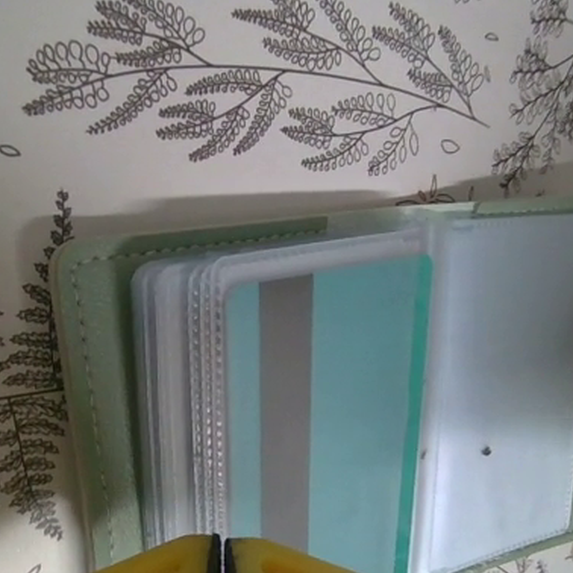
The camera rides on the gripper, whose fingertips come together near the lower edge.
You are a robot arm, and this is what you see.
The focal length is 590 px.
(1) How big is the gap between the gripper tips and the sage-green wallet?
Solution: about 4.6 centimeters
